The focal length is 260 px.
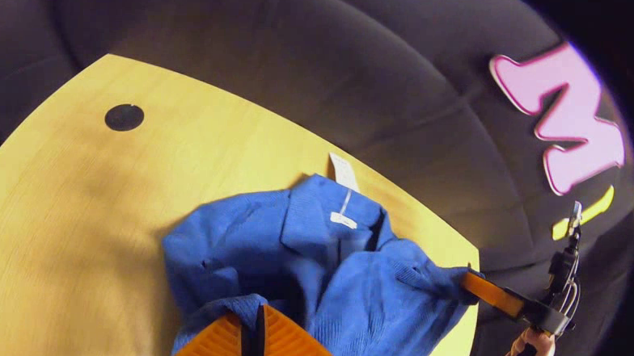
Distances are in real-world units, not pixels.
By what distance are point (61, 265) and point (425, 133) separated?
0.54 meters

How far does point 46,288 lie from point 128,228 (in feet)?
0.44

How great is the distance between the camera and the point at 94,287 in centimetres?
17.4

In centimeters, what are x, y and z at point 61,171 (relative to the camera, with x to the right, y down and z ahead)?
(-31.3, -2.9, 20.8)

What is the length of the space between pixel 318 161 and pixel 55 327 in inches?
18.05

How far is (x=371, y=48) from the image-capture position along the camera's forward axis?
0.28 meters

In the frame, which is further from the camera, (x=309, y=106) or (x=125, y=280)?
(x=309, y=106)

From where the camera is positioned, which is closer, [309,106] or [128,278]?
[128,278]

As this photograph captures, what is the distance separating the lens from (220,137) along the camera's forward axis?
14.10 inches

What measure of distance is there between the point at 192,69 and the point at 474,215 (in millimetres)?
685

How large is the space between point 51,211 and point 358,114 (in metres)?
0.44

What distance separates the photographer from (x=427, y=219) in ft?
1.89

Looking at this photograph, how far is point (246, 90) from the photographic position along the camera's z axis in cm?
36.3

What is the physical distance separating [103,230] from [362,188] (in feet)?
1.37

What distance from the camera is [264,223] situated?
303mm

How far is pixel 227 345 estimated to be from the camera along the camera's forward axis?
0.272 ft

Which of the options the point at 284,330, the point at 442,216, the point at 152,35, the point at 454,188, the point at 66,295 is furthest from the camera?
the point at 442,216

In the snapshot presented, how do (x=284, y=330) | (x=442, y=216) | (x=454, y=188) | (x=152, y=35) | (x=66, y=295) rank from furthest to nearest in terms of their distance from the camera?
(x=442, y=216) > (x=454, y=188) > (x=152, y=35) > (x=66, y=295) > (x=284, y=330)

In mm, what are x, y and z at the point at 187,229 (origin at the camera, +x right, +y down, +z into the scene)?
(-137, 60, 245)

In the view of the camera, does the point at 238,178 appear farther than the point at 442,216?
No

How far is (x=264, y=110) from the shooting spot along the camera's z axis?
1.373ft

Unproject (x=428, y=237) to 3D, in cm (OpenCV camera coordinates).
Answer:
(26.8, 14.3, 55.7)

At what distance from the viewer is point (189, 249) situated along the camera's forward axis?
9.16 inches
